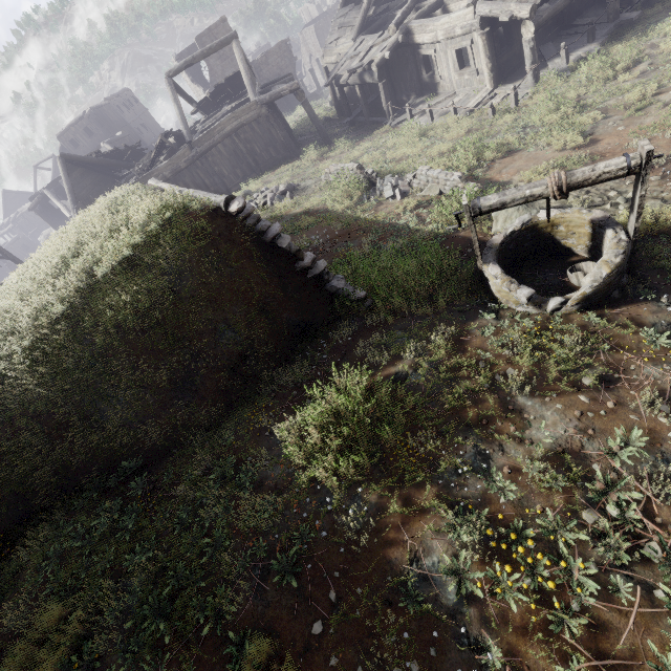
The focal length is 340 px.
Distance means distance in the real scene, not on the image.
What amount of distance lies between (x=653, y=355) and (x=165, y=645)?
657cm

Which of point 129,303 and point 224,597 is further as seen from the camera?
point 129,303

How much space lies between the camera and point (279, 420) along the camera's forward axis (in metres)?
5.38

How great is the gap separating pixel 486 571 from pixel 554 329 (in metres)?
3.48

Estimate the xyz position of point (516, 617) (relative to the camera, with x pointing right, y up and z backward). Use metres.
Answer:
(1.59, -2.47, -2.94)

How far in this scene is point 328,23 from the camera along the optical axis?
47062 millimetres

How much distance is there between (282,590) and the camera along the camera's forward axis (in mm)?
3625

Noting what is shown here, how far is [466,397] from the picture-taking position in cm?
466

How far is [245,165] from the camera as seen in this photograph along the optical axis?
805 inches

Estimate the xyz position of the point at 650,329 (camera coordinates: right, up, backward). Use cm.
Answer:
(416, 8, -443)

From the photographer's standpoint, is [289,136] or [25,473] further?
[289,136]

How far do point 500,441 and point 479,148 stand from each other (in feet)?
32.9

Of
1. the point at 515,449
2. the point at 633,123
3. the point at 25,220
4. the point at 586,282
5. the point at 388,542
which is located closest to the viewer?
the point at 388,542

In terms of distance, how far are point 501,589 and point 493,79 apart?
1885cm

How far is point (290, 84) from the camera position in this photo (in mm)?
18188

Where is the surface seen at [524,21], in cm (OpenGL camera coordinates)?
(713, 1182, -1263)

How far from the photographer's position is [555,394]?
427cm

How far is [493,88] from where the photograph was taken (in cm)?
1507

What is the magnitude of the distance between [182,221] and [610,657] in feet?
23.6

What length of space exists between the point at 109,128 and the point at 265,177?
116ft

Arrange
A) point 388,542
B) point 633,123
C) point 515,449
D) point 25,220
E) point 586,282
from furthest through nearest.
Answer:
1. point 25,220
2. point 633,123
3. point 586,282
4. point 515,449
5. point 388,542

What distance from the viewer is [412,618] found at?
3154 mm

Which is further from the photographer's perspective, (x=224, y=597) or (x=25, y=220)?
(x=25, y=220)
